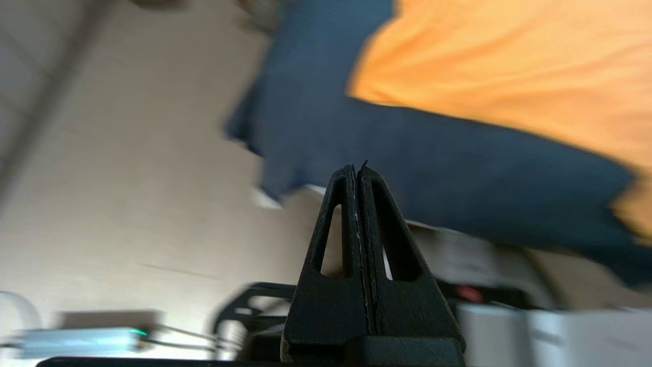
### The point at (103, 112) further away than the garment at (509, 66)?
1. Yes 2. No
1.

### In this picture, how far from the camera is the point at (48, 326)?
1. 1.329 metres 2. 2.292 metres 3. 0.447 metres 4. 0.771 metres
4.

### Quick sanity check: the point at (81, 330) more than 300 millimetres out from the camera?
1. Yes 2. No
1.

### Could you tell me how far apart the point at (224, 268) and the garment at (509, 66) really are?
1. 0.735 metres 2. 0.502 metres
1.

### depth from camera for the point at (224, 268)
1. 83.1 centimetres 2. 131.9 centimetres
1.

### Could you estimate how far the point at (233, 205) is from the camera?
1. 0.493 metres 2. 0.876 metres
2.

